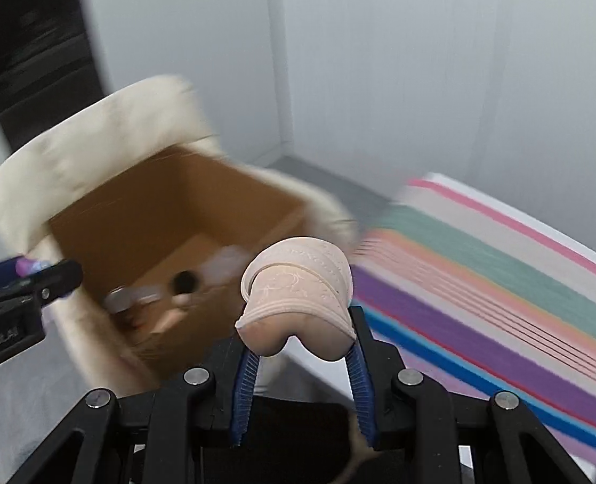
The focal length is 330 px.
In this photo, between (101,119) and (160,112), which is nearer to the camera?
(101,119)

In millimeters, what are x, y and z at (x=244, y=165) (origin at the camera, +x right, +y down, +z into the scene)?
(-237, -342, 1428)

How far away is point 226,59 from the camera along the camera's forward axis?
41.99 inches

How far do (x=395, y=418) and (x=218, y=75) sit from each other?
1.246 meters

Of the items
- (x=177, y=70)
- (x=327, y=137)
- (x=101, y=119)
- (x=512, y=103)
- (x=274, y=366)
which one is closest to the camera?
(x=274, y=366)

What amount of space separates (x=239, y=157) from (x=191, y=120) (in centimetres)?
75.4

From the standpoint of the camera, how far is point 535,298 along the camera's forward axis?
0.452 m

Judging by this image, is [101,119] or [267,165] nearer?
[101,119]

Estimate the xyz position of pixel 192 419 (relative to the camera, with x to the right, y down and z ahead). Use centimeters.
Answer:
(-2.4, 4.1, 6.5)

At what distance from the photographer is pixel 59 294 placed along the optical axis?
0.533 feet

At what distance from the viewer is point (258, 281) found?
108 mm

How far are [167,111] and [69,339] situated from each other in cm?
47.7

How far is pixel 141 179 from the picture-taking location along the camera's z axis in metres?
0.492

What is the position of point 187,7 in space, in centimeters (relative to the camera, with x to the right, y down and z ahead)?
(-36.5, -76.7, 82.9)

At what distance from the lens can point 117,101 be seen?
22.01 inches

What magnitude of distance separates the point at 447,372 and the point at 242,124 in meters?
1.205

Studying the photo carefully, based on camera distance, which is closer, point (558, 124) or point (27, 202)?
point (27, 202)

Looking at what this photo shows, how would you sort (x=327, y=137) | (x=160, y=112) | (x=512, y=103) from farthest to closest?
(x=327, y=137) > (x=512, y=103) > (x=160, y=112)

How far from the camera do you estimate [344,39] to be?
0.995 m

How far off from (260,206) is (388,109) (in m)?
0.820

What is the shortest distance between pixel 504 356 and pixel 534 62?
0.764 meters

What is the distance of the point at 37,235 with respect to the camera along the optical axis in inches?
17.68

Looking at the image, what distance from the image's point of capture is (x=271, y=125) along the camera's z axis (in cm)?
142.6
